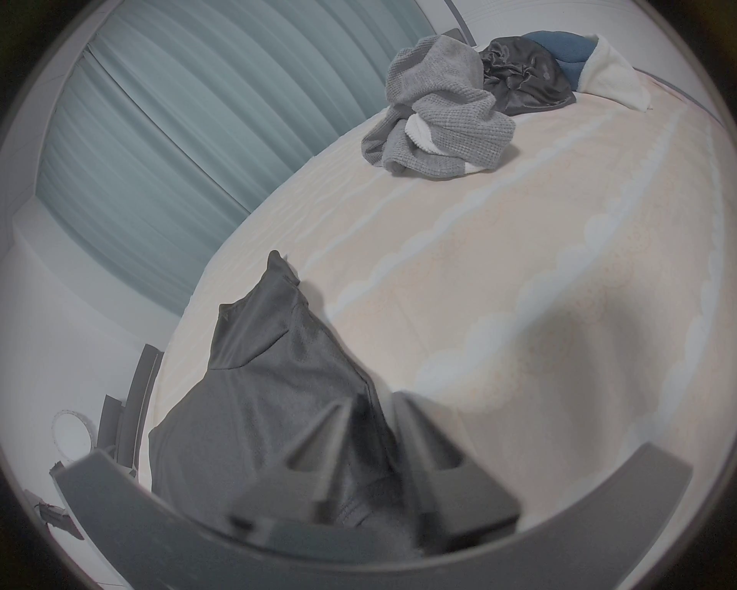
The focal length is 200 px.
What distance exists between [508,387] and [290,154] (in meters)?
1.409

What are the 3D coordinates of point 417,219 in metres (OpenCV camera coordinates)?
(0.038, -0.057, 0.144)

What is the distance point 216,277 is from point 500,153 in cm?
73.1

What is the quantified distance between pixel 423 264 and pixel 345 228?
109 mm

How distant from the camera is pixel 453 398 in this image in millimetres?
73

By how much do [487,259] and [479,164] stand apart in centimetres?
9.3

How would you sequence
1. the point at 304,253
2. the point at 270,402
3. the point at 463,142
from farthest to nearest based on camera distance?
the point at 304,253, the point at 270,402, the point at 463,142

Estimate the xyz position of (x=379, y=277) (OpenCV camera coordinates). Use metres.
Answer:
(0.008, -0.011, 0.133)

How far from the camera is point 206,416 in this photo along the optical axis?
18.4cm

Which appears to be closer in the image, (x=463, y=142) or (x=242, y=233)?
(x=463, y=142)

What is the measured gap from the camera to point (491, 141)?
0.110 meters

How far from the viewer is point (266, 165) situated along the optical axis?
102.7cm

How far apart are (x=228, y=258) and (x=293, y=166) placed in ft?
2.764

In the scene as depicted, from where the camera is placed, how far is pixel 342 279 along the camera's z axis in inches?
6.05

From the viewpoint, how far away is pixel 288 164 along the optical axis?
1054mm

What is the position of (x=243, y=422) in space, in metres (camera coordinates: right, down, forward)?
(-0.117, 0.120, 0.147)

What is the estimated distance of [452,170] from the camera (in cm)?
14.2

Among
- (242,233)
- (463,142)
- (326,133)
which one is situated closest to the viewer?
(463,142)

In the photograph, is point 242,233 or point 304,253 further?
point 242,233

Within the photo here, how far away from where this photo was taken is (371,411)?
0.104 meters

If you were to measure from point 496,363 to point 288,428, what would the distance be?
0.140 metres

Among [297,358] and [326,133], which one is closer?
[297,358]

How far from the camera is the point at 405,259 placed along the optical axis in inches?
5.08
